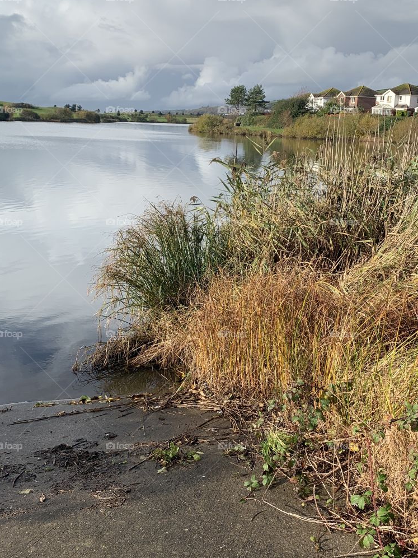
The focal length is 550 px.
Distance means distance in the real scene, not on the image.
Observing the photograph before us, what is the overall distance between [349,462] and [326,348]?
1293mm

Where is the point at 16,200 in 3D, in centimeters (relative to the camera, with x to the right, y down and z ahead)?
(-698, -282, 2012)

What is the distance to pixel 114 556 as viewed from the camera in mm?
2948

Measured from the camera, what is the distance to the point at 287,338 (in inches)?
200

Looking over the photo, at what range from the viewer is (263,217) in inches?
307

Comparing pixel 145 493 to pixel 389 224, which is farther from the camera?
pixel 389 224

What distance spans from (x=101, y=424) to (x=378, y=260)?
3480mm

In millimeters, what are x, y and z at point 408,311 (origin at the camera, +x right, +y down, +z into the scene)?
(1777, 292, 4813)

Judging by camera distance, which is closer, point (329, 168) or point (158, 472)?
point (158, 472)

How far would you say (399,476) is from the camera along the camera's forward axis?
3.01 meters

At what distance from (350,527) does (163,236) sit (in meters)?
5.26

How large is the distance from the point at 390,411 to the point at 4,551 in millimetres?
2393

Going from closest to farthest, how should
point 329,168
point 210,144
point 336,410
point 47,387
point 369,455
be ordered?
point 369,455, point 336,410, point 47,387, point 329,168, point 210,144

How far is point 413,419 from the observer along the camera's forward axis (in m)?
2.78

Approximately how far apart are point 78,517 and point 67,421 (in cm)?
223

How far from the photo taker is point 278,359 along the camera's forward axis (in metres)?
5.14

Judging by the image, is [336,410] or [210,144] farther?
[210,144]

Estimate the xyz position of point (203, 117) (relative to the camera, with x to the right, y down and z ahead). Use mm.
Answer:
(-641, -21160, 72967)

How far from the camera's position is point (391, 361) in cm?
379

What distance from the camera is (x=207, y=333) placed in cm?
584

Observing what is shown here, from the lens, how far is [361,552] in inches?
115

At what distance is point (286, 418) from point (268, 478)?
0.64 metres

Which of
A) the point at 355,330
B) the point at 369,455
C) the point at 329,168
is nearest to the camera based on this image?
the point at 369,455
